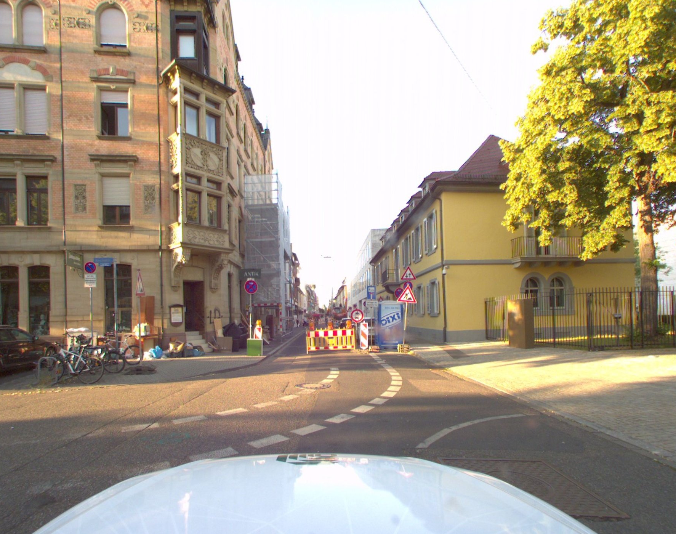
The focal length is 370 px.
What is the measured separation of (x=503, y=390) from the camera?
7906 millimetres

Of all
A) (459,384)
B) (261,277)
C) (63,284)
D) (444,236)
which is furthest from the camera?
(261,277)

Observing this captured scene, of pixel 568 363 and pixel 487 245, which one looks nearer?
pixel 568 363

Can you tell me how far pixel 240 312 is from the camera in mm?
20898

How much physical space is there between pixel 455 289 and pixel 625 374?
10.6m

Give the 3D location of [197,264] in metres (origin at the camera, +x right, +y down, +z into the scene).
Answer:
(-6.44, -0.09, 16.46)

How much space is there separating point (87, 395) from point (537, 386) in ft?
31.4

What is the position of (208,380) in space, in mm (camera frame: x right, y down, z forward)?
(-3371, 2885, 9009)

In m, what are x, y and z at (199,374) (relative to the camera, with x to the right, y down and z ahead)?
(-3.92, 2.98, 9.83)

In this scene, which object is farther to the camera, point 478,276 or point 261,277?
point 261,277

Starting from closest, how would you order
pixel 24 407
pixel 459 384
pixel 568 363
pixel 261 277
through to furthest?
pixel 24 407 < pixel 459 384 < pixel 568 363 < pixel 261 277

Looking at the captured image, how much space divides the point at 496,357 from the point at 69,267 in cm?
1683

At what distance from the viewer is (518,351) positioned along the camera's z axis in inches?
562

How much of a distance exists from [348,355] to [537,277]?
1196cm

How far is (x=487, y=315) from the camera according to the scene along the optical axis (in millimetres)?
19530

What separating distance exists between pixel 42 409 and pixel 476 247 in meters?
18.9

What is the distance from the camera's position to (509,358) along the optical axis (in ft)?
40.9

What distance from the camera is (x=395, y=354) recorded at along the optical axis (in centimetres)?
1510

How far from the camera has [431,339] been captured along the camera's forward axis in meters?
21.7

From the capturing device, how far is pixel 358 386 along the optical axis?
785cm

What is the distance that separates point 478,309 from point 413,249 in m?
7.42

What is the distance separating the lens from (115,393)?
7276mm

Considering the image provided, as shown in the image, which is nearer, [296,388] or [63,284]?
[296,388]
